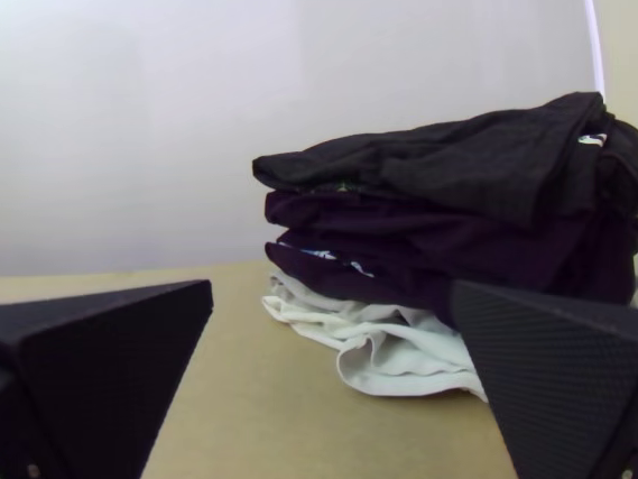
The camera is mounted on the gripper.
1. From where the camera is, is the point at (547,256) the more distant one compared to the point at (330,388)? (Y/N)
N
2. distance the point at (294,303) and the point at (311,323)
Measure in cm. No need to be exact.
approximately 3 cm
3. How much further away from here is the point at (294,303) than the point at (516,191) in cm? No need to be exact.
approximately 19 cm
4. How far back from the lens is the point at (388,282) in cm? No need to be exact.
approximately 30 cm
